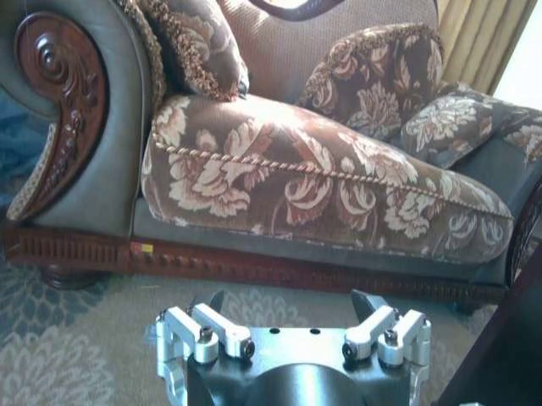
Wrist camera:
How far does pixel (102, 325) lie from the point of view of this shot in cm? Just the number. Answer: 71.9
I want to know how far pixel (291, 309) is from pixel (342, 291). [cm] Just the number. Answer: 18.9
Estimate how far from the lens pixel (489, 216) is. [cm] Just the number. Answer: 98.9
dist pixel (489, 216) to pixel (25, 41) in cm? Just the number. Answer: 135.8
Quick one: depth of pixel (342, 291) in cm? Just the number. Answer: 99.0
